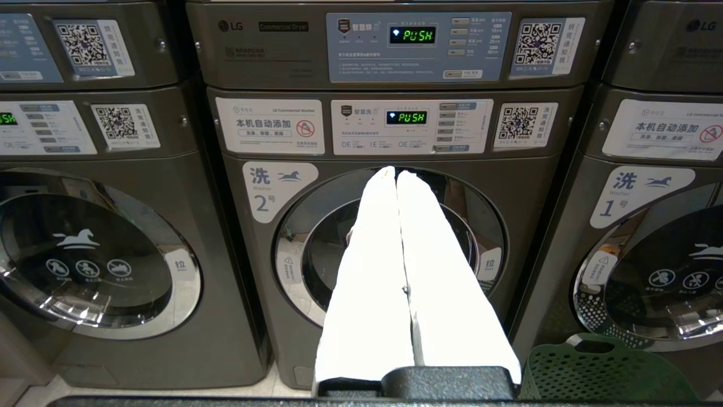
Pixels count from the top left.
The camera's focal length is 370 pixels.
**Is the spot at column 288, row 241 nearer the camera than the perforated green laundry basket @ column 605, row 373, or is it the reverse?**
Measured from the camera, the closer of the spot at column 288, row 241 and the perforated green laundry basket @ column 605, row 373 is the spot at column 288, row 241.

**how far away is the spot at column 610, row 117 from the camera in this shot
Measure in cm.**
Along the camera's viewing axis, the spot at column 610, row 117 is 65.9 centimeters out.

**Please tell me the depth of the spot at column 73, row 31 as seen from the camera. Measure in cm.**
In this image, the depth of the spot at column 73, row 31 is roughly 58.7 centimeters.

